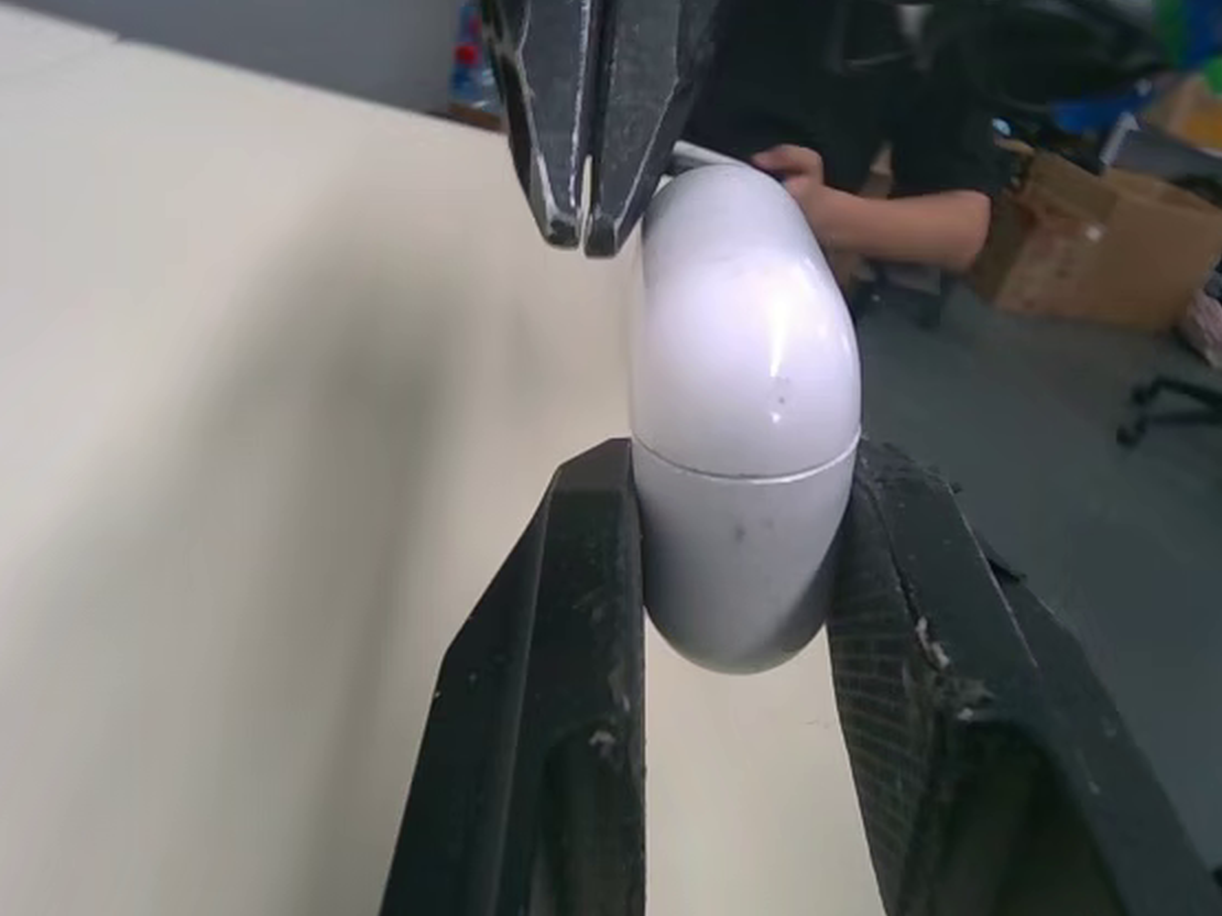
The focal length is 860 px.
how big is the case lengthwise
0.049 m.
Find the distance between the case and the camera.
0.069 m.
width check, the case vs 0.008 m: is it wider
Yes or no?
Yes.
